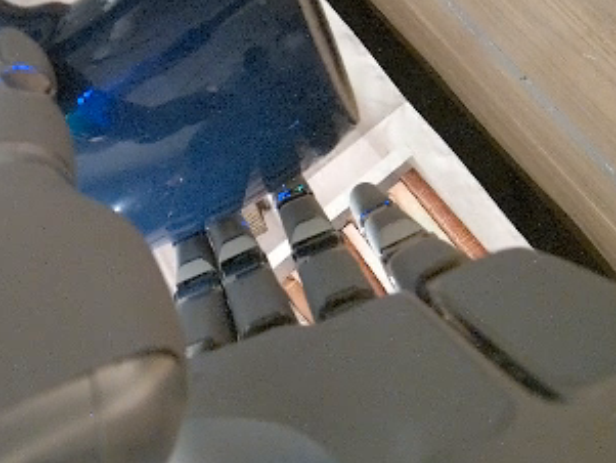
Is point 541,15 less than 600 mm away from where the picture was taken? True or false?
True.
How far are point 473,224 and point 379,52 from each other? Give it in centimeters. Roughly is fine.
Approximately 22 cm.
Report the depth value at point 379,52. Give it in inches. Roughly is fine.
Maybe 24 in.
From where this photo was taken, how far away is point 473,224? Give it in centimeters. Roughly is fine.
Depth: 58 cm.
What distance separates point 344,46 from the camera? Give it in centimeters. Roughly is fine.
It's roughly 59 cm from the lens.
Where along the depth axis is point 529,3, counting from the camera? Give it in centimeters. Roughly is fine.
Looks like 27 cm.
